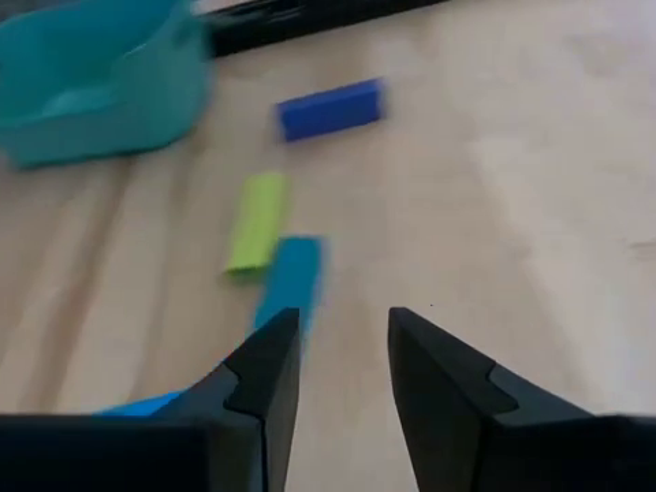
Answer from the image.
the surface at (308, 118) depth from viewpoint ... 30.7cm.
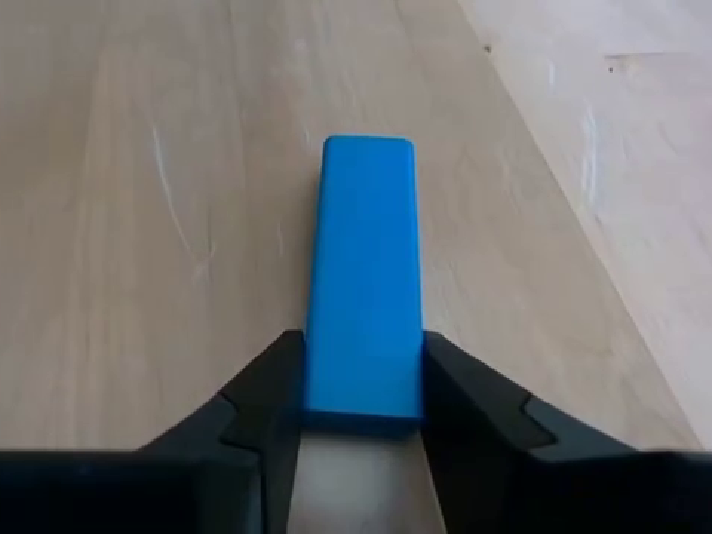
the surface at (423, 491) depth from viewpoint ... 10.0cm.
